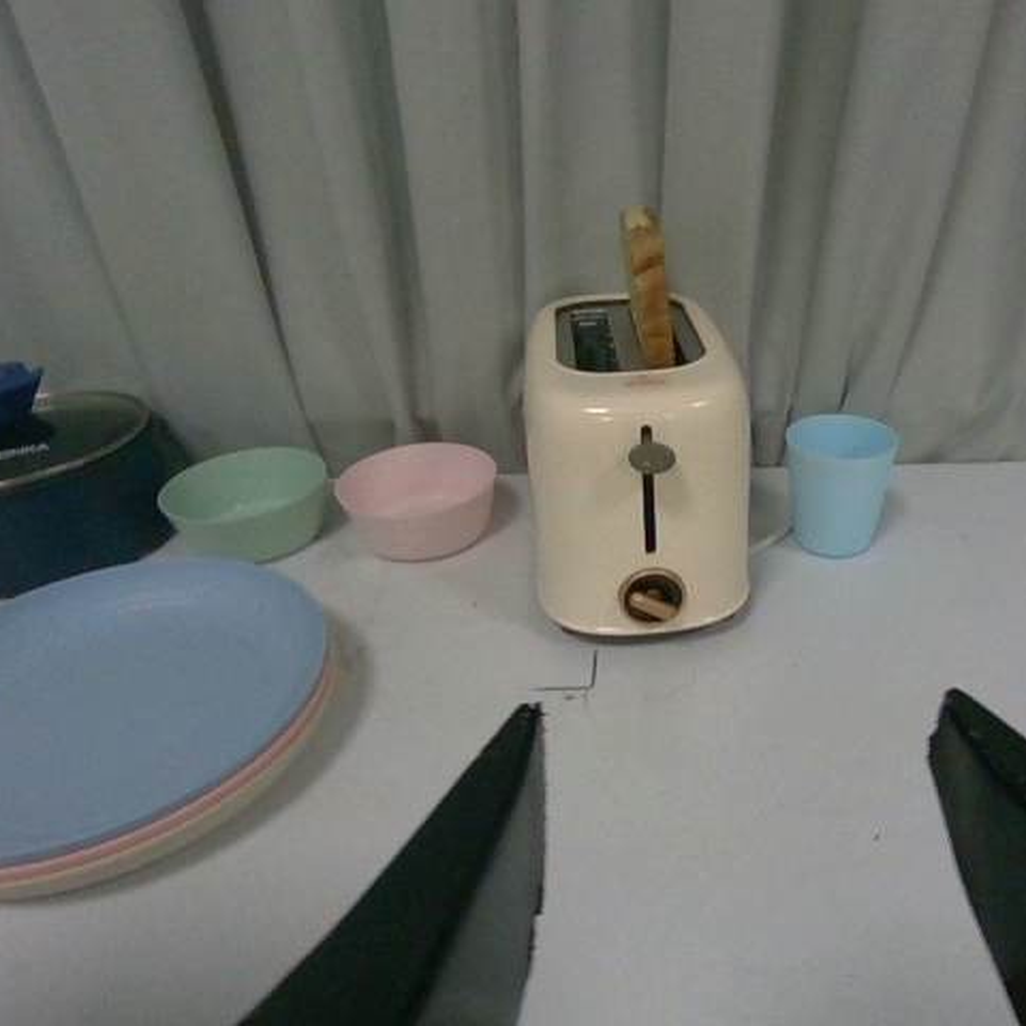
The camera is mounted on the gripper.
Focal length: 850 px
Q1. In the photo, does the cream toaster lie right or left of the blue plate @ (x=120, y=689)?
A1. right

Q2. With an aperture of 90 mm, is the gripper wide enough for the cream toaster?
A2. No

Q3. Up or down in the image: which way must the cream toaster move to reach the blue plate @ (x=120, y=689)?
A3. down

